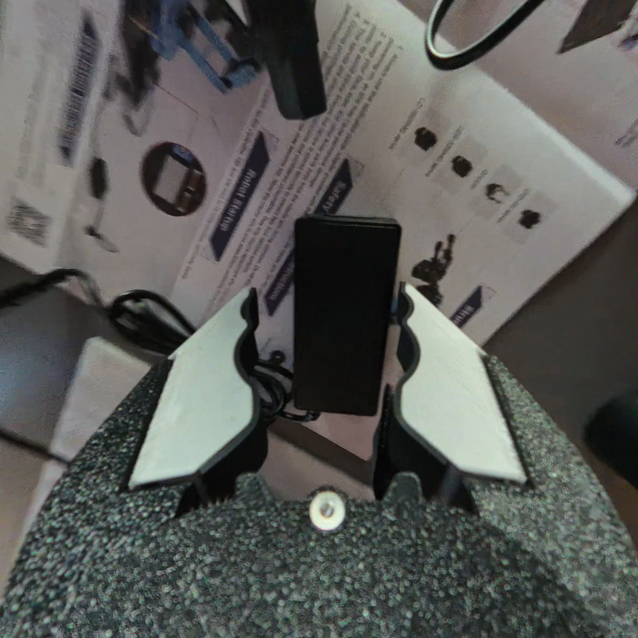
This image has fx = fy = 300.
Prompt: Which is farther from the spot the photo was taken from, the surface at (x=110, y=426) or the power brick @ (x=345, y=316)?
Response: It's the power brick @ (x=345, y=316).

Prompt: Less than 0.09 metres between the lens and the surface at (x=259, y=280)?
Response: Nope.

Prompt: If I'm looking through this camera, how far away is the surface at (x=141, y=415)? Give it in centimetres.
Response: Estimated at 7.5 centimetres.

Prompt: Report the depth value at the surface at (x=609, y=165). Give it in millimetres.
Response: Depth: 128 millimetres.

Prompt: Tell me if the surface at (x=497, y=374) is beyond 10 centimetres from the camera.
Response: Nope.

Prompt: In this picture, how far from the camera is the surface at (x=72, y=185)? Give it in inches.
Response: Close to 6.5 inches.

